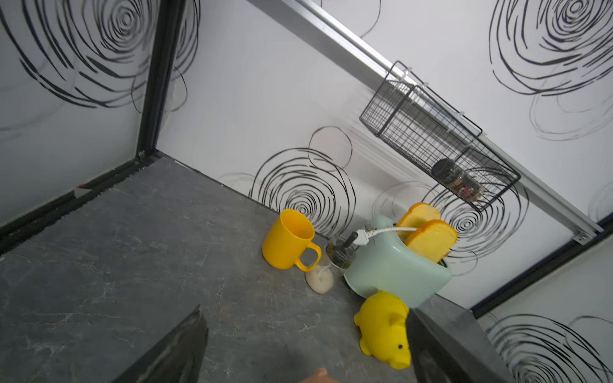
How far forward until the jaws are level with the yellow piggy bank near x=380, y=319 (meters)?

~0.19 metres

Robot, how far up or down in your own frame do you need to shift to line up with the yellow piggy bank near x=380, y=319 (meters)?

0.29 metres down

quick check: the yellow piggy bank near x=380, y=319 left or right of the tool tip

right

